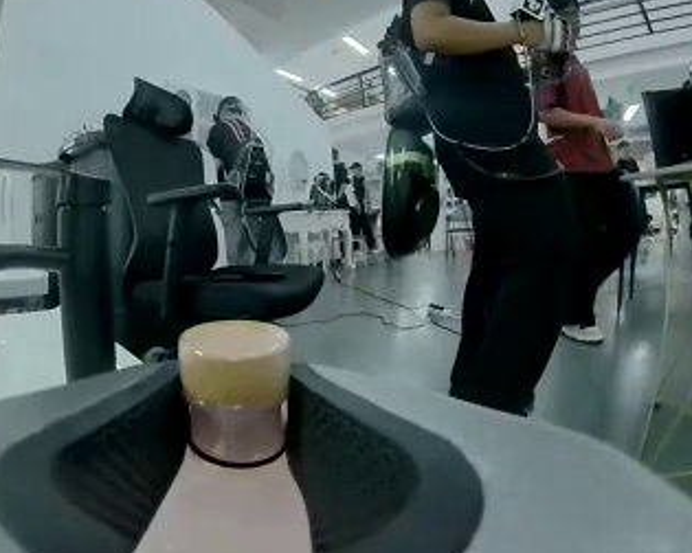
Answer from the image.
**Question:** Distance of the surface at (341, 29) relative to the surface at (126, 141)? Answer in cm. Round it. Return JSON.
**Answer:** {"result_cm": 717}

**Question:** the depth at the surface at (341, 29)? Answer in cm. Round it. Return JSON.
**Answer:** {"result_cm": 605}

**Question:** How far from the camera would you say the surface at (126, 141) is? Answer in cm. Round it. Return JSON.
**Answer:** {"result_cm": 83}

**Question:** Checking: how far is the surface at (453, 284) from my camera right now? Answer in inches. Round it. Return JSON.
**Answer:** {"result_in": 120}

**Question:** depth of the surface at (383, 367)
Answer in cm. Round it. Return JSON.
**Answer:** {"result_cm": 143}

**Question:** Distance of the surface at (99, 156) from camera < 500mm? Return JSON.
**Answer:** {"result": false}

